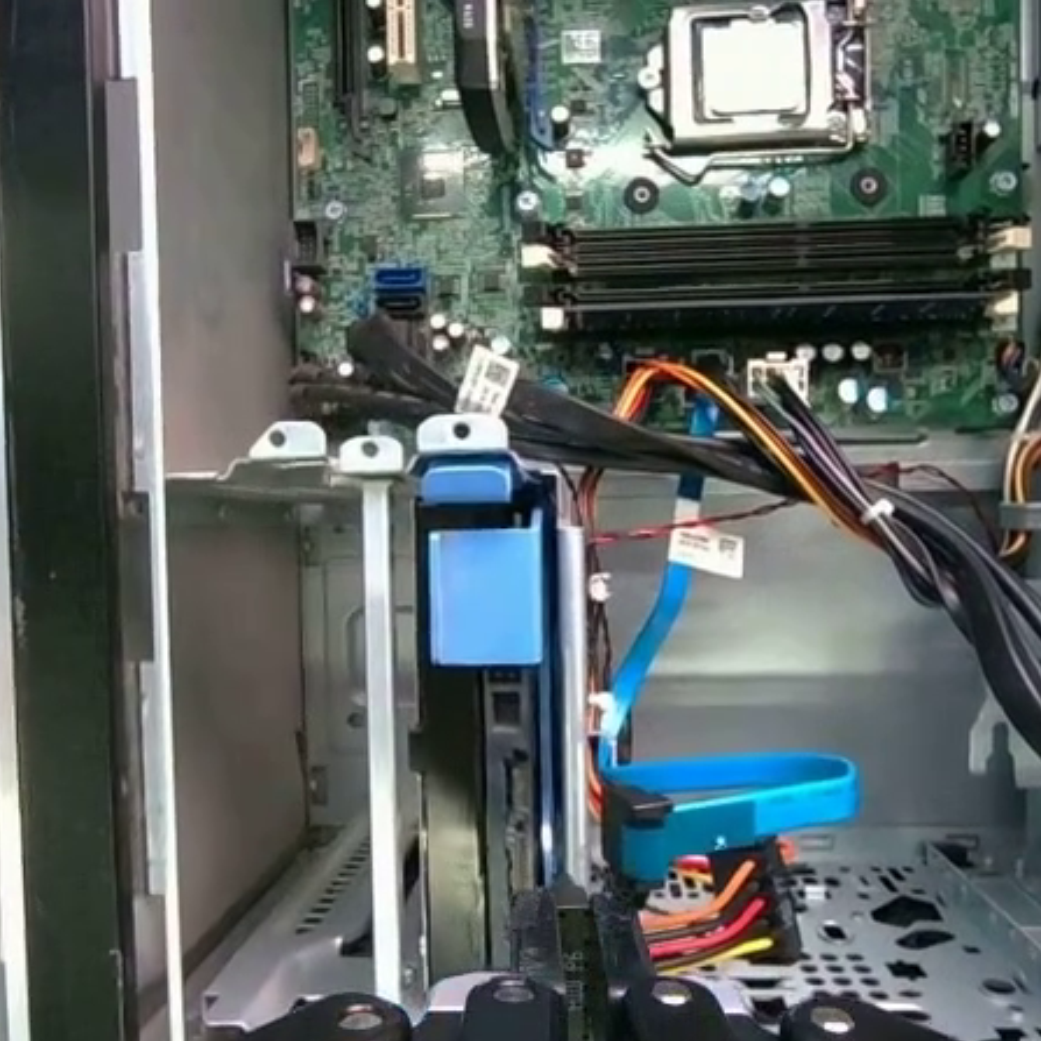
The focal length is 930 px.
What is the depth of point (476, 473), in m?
0.17
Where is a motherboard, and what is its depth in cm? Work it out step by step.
Location: (760, 189)
Edge pixels: (296, 215), (1023, 215)
Apparent size = 1023 − 296 = 727 px
Physical size ≈ 24.1 cm
Distance = focal length × physical size ÷ apparent size = 930 × 24.1 ÷ 727 = 30.8 cm
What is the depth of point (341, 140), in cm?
31.5
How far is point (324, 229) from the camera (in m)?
0.31
